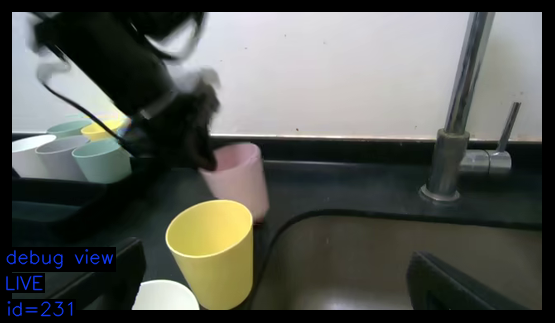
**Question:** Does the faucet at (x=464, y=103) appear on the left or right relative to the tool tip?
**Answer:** right

